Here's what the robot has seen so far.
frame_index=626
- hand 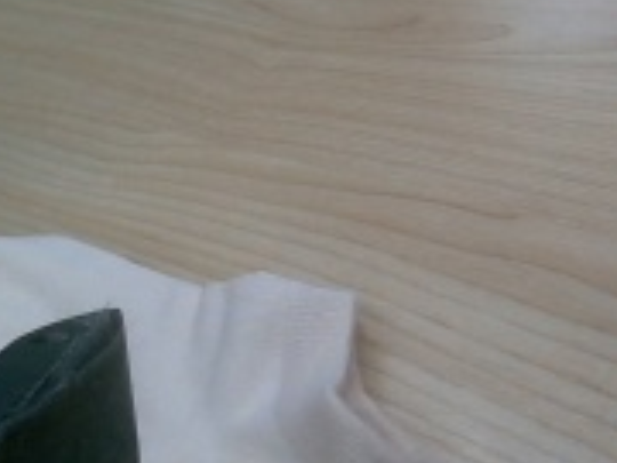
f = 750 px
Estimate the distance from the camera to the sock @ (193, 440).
6.8 in

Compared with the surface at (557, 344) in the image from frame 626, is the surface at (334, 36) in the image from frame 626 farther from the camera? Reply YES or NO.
YES

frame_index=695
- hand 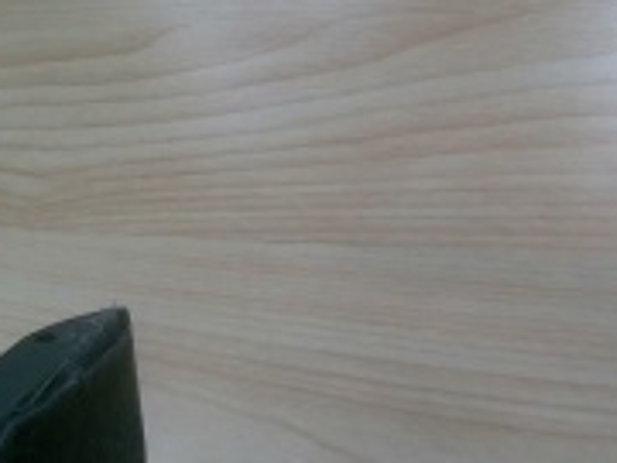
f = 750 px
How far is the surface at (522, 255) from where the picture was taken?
5.7 in

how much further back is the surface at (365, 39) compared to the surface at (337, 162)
1.3 in

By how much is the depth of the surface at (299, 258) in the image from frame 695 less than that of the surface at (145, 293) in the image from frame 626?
2.3 in

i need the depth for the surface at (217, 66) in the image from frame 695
8.7 in

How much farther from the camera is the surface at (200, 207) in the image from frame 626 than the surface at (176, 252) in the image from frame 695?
3.5 in

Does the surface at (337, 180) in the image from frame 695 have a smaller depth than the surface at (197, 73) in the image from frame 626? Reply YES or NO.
YES

